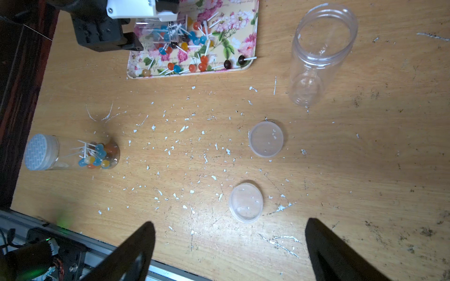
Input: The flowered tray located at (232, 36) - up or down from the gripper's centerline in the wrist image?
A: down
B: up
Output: B
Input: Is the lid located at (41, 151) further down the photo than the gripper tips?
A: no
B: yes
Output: A
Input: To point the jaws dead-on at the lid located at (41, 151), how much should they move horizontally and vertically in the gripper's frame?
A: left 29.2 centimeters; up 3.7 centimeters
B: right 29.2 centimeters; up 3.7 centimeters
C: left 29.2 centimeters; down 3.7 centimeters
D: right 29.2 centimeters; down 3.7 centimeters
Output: C
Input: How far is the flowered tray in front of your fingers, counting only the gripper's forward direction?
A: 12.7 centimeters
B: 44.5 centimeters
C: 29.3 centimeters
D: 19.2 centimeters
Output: C
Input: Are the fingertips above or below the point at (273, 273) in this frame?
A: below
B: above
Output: B
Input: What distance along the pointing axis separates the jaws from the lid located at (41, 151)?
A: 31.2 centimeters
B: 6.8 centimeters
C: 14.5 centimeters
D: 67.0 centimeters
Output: C
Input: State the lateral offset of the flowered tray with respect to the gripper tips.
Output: right 0.5 centimeters
